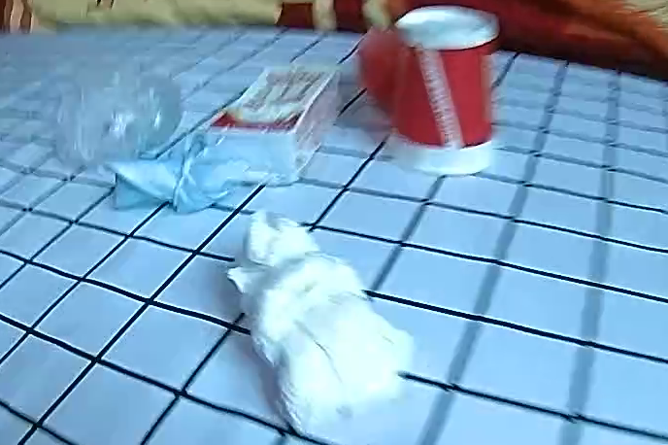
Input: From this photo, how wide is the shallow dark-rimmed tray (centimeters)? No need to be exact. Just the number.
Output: not in view
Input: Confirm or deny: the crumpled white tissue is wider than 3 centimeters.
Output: yes
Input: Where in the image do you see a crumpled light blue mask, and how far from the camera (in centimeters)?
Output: (174,182), 29 centimeters
